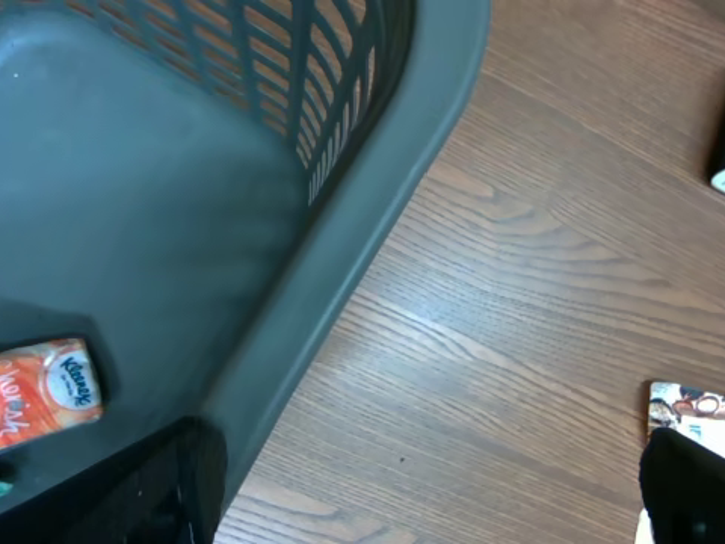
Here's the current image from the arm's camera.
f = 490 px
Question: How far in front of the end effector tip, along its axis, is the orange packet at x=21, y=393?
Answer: About 14.6 centimetres

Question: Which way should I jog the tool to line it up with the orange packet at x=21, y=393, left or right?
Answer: Left

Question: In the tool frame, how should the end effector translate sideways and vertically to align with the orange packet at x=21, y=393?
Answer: Left 22.9 centimetres / down 11.0 centimetres

